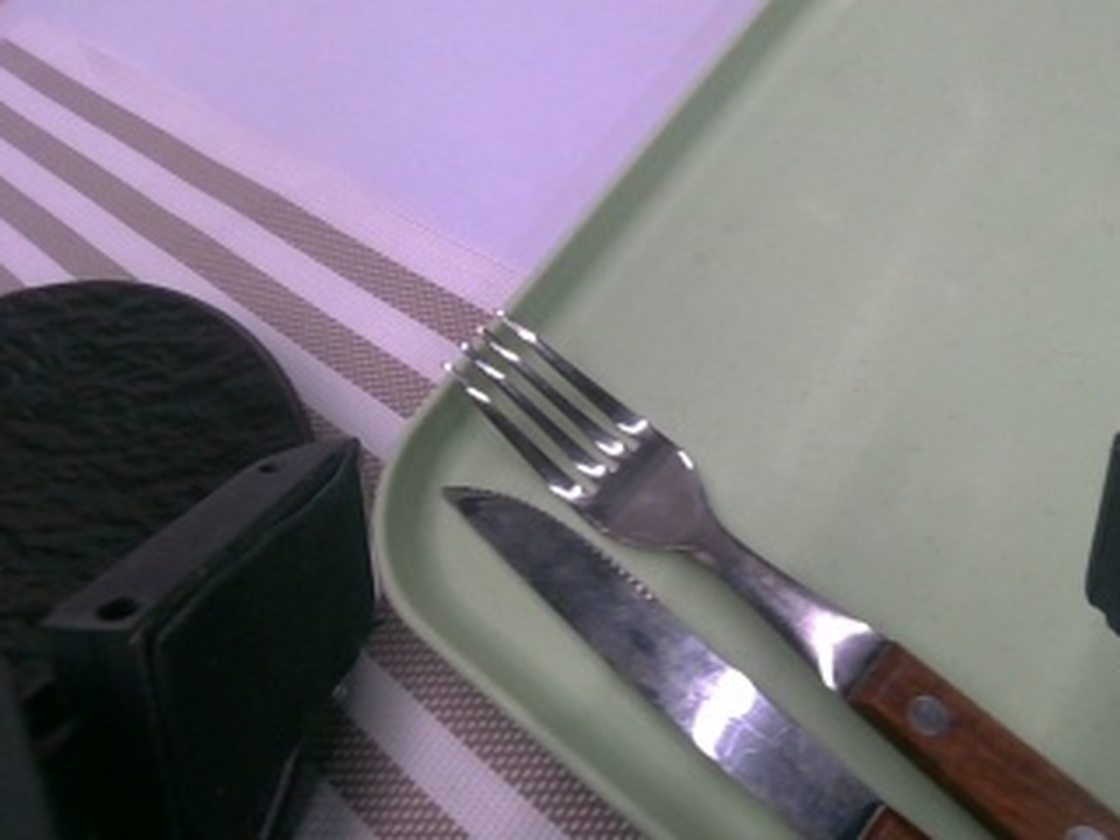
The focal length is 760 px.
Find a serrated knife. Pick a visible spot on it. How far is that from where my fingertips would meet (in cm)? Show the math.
Where the fingertips would meet: at (716, 470), depth: about 11.4 cm
Serrated knife: at (691, 684), depth: about 14.1 cm
Ahead = object depth - fingertip depth = 14.1 - 11.4 = 2.7 cm
Right of the fingertips: about -0.2 cm
Down from the fingertips: about 4.2 cm
Straight-line distance = sqrt(ahead^2 + right^2 + down^2) = sqrt(2.7^2 + (-0.2)^2 + 4.2^2) = 5.0 cm
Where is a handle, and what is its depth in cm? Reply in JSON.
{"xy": [1009, 785], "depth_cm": 11.5}
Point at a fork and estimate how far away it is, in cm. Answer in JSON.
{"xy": [617, 470], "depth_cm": 16.5}
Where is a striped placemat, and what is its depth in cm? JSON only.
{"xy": [85, 180], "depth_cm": 26.2}
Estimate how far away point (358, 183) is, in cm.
22.9
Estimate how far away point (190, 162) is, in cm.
25.3
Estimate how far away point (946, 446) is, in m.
0.15
